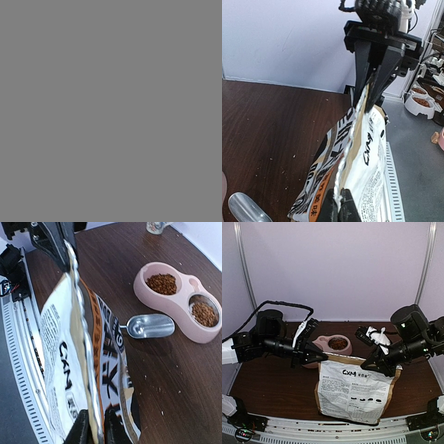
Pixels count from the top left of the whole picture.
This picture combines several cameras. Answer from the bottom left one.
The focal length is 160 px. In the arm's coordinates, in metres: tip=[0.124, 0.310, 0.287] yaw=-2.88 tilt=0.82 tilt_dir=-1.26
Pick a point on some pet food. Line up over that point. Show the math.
Pet food: pixel (162, 283)
Spot straight below the gripper: (97, 415)
Gap right in the image ≈ 0.191 m
Gap up in the image ≈ 0.314 m
Image right, in the arm's axes = (cos(yaw), sin(yaw)) = (cos(-2.88), sin(-2.88)) = (-0.966, -0.259)
Image up, in the arm's axes = (-sin(yaw), cos(yaw)) = (0.259, -0.966)
Move = gap right * image right + gap up * image up = 0.191 * (-0.966, -0.259) + 0.314 * (0.259, -0.966) = (-0.103, -0.353) m
Goal = tip + move = (0.124, 0.310) + (-0.103, -0.353) = (0.021, -0.043) m
Distance to move = sqrt((-0.103)^2 + (-0.353)^2) = 0.368 m
Lined up before moving (within 0.02 m)? 0.368 >= 0.02, so no
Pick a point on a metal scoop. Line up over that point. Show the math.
Metal scoop: pixel (150, 326)
Spot straight below the gripper: (97, 415)
Gap right in the image ≈ 0.120 m
Gap up in the image ≈ 0.169 m
Image right, in the arm's axes = (cos(yaw), sin(yaw)) = (cos(-2.88), sin(-2.88)) = (-0.966, -0.259)
Image up, in the arm's axes = (-sin(yaw), cos(yaw)) = (0.259, -0.966)
Move = gap right * image right + gap up * image up = 0.120 * (-0.966, -0.259) + 0.169 * (0.259, -0.966) = (-0.072, -0.194) m
Goal = tip + move = (0.124, 0.310) + (-0.072, -0.194) = (0.052, 0.116) m
Distance to move = sqrt((-0.072)^2 + (-0.194)^2) = 0.207 m
Lined up before moving (within 0.02 m)? 0.207 >= 0.02, so no
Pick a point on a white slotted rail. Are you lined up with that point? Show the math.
White slotted rail: pixel (23, 356)
Spot straight below the gripper: (97, 415)
Gap right in the image ≈ -0.219 m
Gap up in the image ≈ 0.114 m
Image right, in the arm's axes = (cos(yaw), sin(yaw)) = (cos(-2.88), sin(-2.88)) = (-0.966, -0.259)
Image up, in the arm's axes = (-sin(yaw), cos(yaw)) = (0.259, -0.966)
Move = gap right * image right + gap up * image up = -0.219 * (-0.966, -0.259) + 0.114 * (0.259, -0.966) = (0.241, -0.053) m
Goal = tip + move = (0.124, 0.310) + (0.241, -0.053) = (0.365, 0.257) m
Distance to move = sqrt(0.241^2 + (-0.053)^2) = 0.247 m
Lined up (within 0.02 m)? 0.247 >= 0.02, so no
